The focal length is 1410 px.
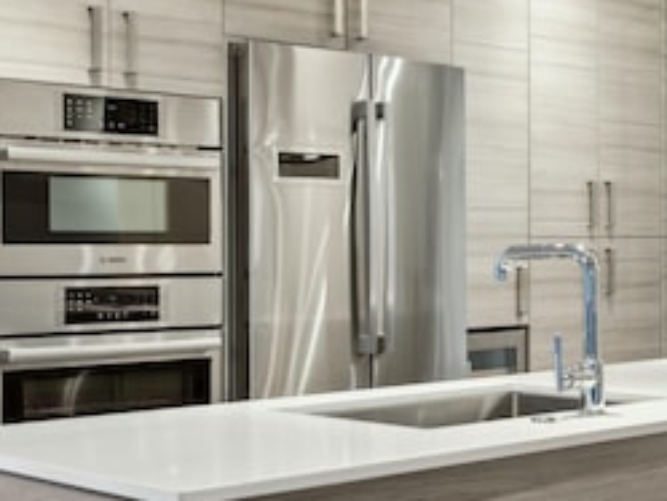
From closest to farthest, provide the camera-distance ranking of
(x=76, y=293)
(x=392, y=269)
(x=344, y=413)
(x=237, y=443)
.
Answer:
(x=237, y=443)
(x=344, y=413)
(x=76, y=293)
(x=392, y=269)

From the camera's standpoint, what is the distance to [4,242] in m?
3.62

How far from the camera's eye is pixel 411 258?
456 cm

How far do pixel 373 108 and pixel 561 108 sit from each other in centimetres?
100

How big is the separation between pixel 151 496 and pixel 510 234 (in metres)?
3.29

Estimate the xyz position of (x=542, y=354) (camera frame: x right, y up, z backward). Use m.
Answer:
(0.75, -0.38, -5.06)

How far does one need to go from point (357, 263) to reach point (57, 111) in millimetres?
1129

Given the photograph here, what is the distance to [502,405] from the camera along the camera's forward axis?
2.93 m

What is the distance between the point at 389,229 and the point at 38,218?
4.04ft

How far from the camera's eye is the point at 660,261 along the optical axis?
5.49 m

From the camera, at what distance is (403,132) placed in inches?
178

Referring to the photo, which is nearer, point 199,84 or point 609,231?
point 199,84

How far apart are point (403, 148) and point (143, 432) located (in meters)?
2.39

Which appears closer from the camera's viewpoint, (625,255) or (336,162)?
(336,162)

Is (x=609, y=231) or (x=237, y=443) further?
(x=609, y=231)

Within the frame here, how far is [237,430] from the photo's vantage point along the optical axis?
231 cm

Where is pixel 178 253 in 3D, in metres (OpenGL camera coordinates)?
(-0.43, -0.01, -3.98)

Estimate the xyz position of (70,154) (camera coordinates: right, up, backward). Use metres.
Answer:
(-0.68, 0.25, -3.73)

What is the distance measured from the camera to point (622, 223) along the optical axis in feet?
17.5

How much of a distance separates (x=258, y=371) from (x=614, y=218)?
1.78m

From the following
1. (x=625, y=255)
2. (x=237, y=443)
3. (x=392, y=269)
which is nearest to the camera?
(x=237, y=443)

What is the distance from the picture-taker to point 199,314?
4039 millimetres

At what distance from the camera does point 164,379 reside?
397cm
